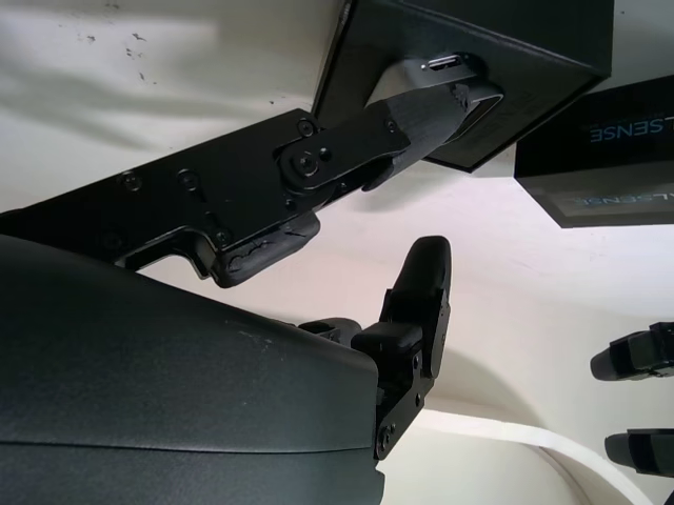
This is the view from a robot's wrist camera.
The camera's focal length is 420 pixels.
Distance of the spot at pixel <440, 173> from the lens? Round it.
I'd say 32 centimeters.

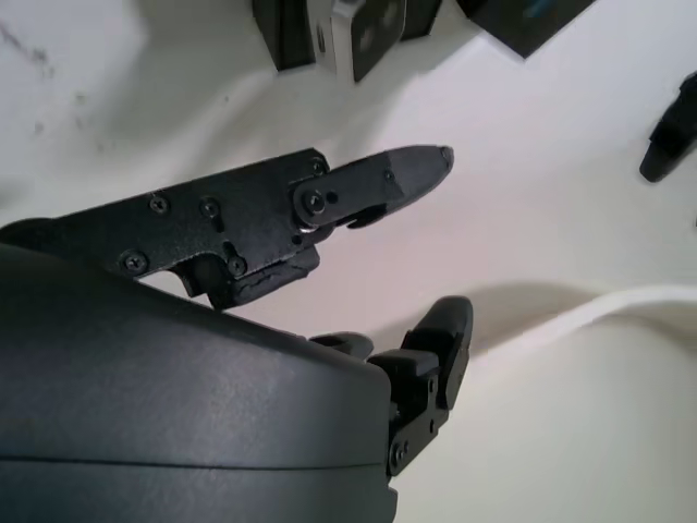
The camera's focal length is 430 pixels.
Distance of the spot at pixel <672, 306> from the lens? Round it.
I'd say 89 centimeters.

